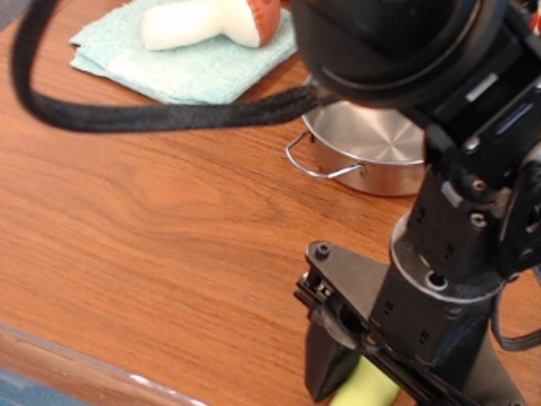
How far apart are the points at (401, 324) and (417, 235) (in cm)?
4.0
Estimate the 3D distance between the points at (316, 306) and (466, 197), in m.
0.11
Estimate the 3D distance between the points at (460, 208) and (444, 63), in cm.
9.8
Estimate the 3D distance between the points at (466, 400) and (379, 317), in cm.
4.2
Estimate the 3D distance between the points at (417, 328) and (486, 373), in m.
0.03
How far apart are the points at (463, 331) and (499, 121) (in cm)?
12.5
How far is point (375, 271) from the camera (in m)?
0.36
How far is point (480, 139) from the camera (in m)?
0.24
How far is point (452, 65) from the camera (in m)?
0.20
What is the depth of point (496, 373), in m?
0.34
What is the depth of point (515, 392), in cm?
33.9
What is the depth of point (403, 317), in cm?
33.2
